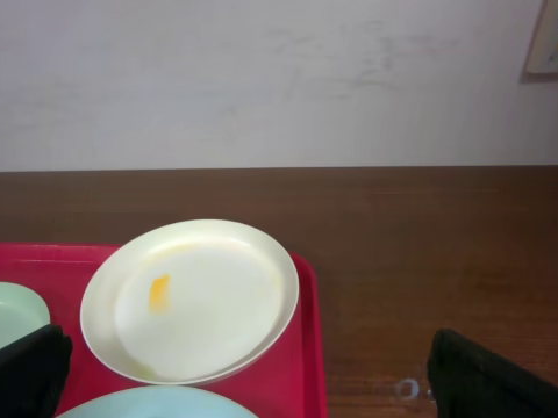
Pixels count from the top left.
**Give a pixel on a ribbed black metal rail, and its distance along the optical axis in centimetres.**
This photo doesn't show any ribbed black metal rail.

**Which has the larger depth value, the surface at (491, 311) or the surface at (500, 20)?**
Ranking the surface at (491, 311) and the surface at (500, 20) by depth, the farther comes out as the surface at (500, 20).

